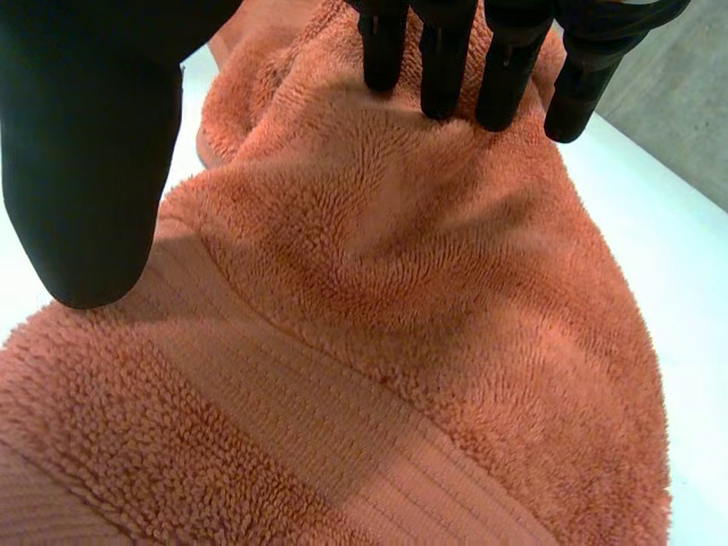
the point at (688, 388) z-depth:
23.4 cm
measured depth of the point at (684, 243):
39.6 cm
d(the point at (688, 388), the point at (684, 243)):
21.7 cm
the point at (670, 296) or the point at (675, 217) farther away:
the point at (675, 217)
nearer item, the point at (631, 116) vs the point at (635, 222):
the point at (635, 222)
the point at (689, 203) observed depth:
52.2 cm
